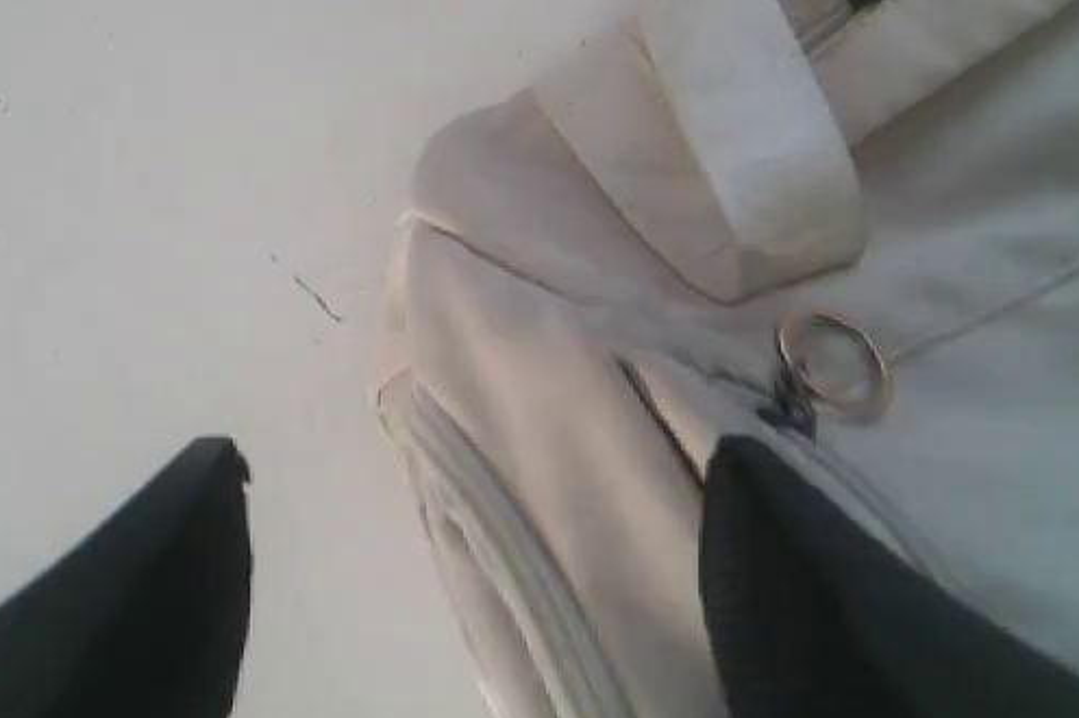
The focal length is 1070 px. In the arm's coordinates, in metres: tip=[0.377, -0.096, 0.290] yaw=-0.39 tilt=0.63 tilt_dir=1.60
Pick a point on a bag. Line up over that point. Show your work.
Bag: pixel (838, 157)
Where the gripper would land: (620, 485)
Gap right in the picture: about 0.051 m
Gap up in the picture: about 0.078 m
Picture right, in the arm's axes = (cos(yaw), sin(yaw)) = (cos(-0.39), sin(-0.39)) = (0.925, -0.380)
Picture up, in the arm's axes = (-sin(yaw), cos(yaw)) = (0.380, 0.925)
Move = gap right * picture right + gap up * picture up = 0.051 * (0.925, -0.380) + 0.078 * (0.380, 0.925) = (0.077, 0.053) m
Target = tip + move = (0.377, -0.096) + (0.077, 0.053) = (0.454, -0.043) m
Length of the move = sqrt(0.077^2 + 0.053^2) = 0.093 m
Lined up before the move (within 0.02 m)? 0.093 >= 0.02, so no
